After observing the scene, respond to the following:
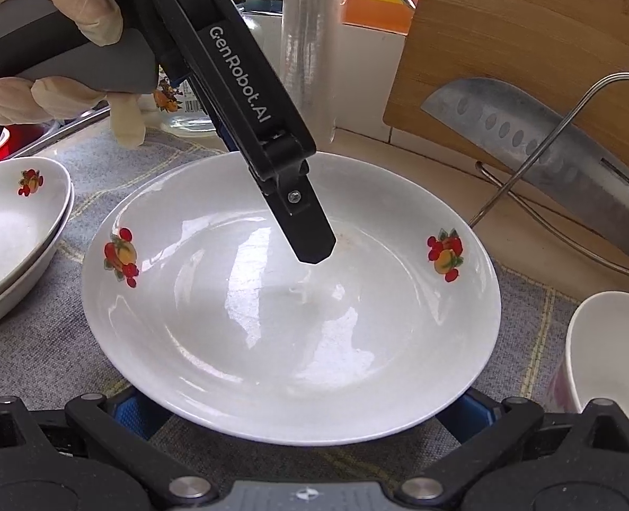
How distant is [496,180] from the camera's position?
237 mm

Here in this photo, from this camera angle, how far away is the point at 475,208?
29.1cm

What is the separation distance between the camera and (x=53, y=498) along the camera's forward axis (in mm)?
43

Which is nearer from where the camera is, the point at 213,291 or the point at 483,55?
the point at 213,291

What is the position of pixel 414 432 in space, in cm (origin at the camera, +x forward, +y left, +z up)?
(15.0, -4.2, -7.4)

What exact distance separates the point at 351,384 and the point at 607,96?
22.2 centimetres

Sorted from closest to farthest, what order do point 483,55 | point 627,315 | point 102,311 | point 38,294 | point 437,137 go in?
point 102,311
point 627,315
point 38,294
point 483,55
point 437,137

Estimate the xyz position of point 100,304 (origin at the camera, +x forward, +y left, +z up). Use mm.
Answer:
(121, 74, -16)

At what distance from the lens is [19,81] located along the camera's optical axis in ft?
0.398

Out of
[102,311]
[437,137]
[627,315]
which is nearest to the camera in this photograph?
[102,311]

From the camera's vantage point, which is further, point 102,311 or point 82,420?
point 102,311

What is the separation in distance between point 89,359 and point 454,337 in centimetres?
16.4

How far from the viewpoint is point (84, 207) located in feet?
0.827

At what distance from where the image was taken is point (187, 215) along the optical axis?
0.621 ft

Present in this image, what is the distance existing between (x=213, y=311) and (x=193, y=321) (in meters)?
0.010

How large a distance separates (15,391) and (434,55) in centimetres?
30.9

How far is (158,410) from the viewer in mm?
108

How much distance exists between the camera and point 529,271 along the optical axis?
0.236 m

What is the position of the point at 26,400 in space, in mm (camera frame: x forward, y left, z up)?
(140, 137, -66)

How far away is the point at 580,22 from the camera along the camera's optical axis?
17.2 centimetres

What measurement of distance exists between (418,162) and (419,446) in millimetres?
259

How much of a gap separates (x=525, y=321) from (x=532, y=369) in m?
0.032
